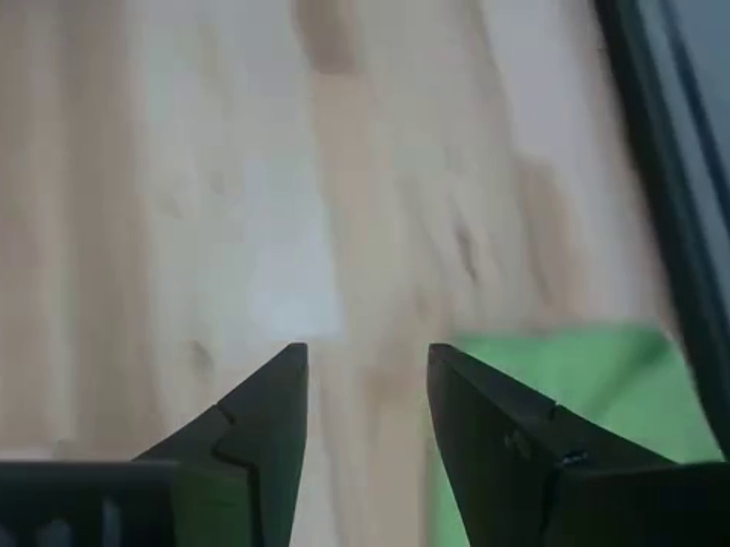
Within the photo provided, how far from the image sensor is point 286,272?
251mm

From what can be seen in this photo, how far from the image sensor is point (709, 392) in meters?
0.321

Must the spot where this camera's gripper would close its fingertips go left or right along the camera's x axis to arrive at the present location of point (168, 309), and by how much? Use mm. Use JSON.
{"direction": "left", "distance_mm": 95}

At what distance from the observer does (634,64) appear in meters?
0.353

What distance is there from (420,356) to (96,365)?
6.31 inches

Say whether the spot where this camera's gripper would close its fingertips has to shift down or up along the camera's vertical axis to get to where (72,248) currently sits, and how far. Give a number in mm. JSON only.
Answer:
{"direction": "up", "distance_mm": 31}

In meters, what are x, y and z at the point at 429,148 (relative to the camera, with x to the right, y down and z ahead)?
(0.038, -0.074, 0.297)

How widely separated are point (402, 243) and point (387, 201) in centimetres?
2.6

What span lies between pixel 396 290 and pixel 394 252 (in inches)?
0.84

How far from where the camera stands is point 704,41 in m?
0.409

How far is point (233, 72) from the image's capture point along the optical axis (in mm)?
263

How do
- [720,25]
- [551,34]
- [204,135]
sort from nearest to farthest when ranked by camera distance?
1. [204,135]
2. [551,34]
3. [720,25]

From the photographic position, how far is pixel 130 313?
22.0cm

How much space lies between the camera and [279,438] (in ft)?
0.230

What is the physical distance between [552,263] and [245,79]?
210mm

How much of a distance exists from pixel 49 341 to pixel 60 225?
54mm

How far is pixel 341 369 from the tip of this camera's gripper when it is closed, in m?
0.145

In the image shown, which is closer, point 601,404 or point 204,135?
point 204,135

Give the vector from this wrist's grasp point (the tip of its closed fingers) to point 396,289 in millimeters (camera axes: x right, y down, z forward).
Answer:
(15, -11, 161)

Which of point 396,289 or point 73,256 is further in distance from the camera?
point 396,289

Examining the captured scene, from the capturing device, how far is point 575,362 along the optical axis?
297 mm

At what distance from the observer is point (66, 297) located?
212 millimetres

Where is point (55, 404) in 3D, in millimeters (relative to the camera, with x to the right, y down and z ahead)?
(-135, 57, 202)

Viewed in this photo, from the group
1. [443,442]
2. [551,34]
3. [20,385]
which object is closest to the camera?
[443,442]

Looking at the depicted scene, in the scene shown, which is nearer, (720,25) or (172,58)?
(172,58)

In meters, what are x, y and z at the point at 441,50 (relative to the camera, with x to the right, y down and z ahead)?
(0.048, -0.140, 0.316)

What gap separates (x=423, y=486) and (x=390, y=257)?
120mm
